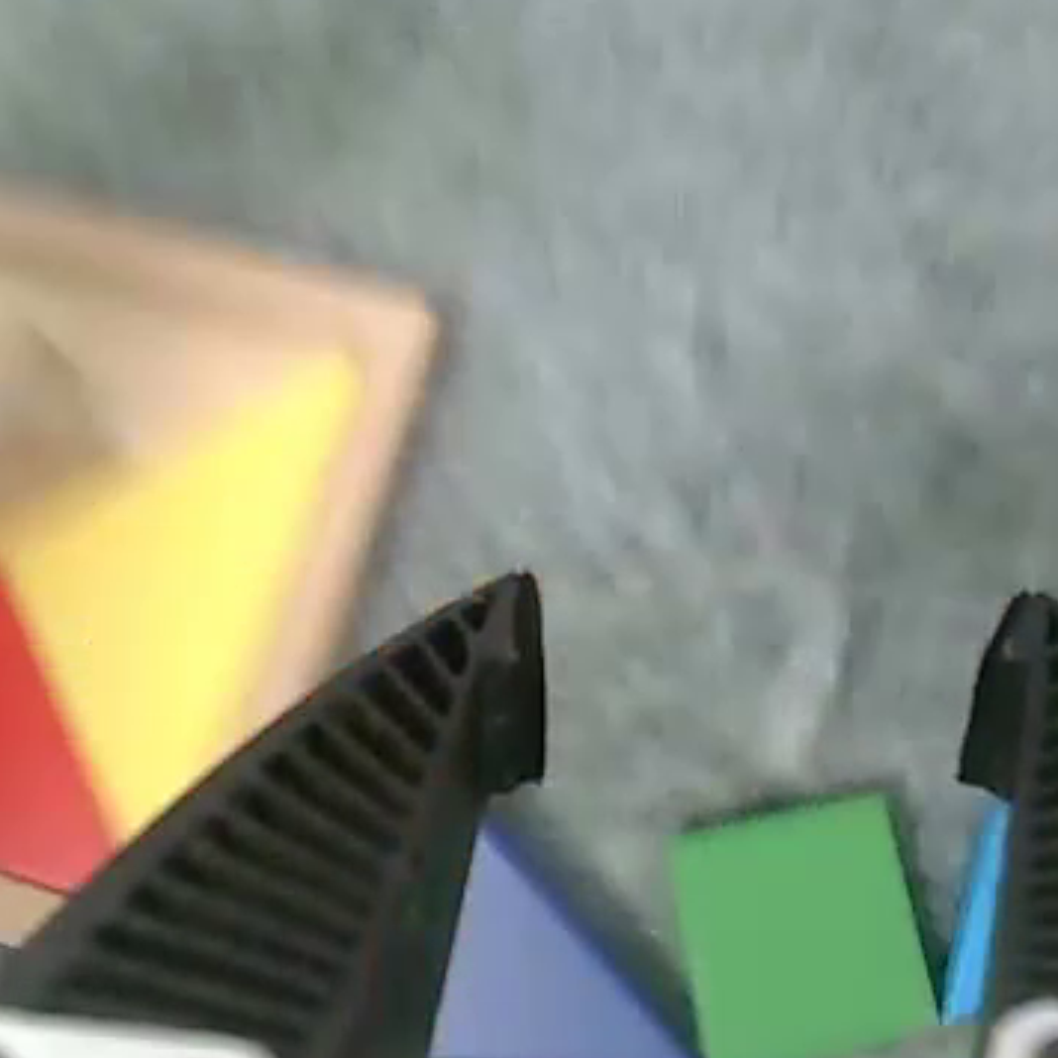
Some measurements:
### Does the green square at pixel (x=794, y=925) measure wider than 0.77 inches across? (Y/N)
Y

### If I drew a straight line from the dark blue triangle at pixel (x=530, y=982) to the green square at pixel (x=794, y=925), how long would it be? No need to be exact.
~2 inches

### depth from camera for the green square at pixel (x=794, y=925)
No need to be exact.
~9 inches

